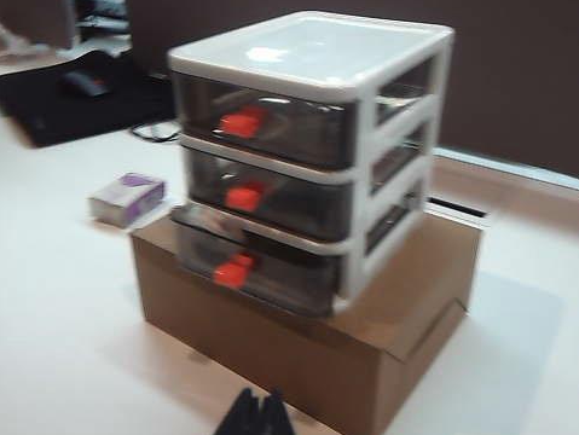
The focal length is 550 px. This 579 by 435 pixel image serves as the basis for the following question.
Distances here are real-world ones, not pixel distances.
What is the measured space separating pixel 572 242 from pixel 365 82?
40.4 cm

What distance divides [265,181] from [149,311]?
211 millimetres

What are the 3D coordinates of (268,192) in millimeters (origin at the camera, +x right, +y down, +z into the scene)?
(-12, -15, 327)

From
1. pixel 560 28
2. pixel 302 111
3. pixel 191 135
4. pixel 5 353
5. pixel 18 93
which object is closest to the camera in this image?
pixel 302 111

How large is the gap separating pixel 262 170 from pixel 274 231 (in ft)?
0.121

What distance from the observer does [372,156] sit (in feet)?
1.047

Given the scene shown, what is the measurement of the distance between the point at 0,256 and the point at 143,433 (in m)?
0.289

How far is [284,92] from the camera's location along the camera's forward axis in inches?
11.27

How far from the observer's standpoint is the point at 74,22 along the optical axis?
1222 mm

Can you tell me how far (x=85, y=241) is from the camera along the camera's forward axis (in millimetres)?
597

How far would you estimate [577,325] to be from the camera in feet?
1.529

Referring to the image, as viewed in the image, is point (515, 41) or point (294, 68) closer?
point (294, 68)

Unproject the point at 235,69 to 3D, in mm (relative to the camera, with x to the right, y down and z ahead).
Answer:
(-30, -81, 300)

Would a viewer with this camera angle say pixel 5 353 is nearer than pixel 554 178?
Yes

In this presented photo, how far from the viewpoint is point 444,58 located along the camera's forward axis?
1.210ft

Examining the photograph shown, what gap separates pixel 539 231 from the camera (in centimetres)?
59.2

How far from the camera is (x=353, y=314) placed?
353 millimetres

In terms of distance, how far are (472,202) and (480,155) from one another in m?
0.108

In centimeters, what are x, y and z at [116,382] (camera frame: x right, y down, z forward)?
(-13.1, 12.5, 42.9)

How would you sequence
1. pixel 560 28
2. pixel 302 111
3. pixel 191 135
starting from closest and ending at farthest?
pixel 302 111, pixel 191 135, pixel 560 28

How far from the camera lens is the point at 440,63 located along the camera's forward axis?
367 mm

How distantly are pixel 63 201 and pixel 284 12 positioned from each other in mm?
403

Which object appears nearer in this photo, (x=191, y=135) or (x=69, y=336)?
(x=191, y=135)
